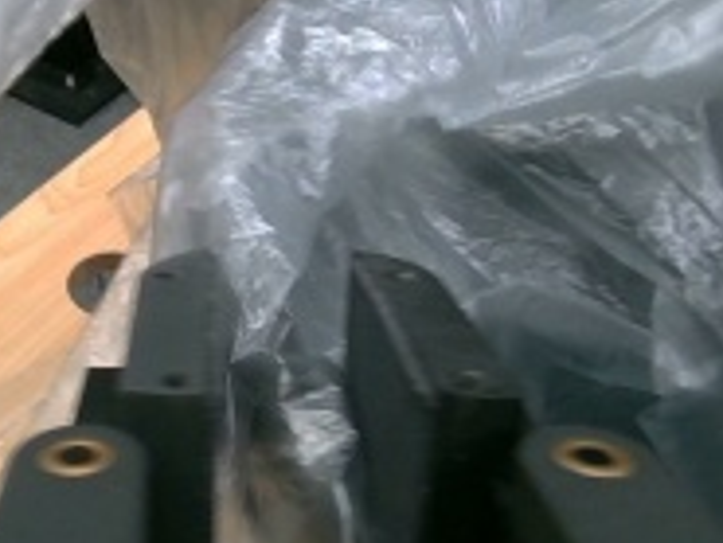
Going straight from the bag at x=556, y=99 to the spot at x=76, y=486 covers eleven centimetres.
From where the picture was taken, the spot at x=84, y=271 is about forty-six centimetres away.
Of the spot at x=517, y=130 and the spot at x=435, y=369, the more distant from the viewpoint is the spot at x=517, y=130.
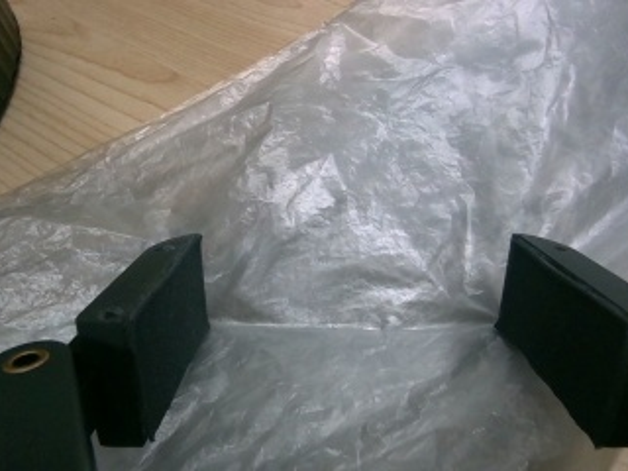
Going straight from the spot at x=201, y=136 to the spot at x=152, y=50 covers five centimetres.
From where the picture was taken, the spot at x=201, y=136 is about fourteen centimetres away.
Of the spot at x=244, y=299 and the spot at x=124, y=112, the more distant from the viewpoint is the spot at x=124, y=112.
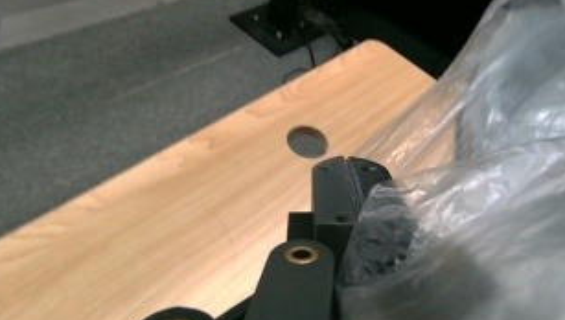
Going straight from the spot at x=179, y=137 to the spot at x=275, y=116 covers eighty-six centimetres.
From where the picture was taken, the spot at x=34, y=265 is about thirty-four centimetres away.
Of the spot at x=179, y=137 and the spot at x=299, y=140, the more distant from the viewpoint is the spot at x=179, y=137.
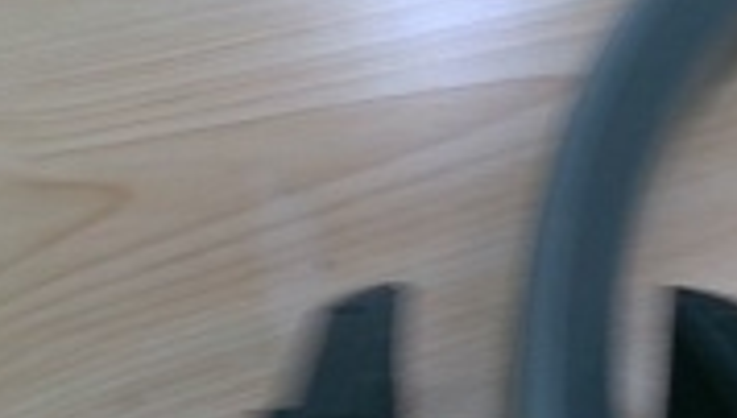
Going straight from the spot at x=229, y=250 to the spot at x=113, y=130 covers three centimetres.
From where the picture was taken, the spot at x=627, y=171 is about ten centimetres away.
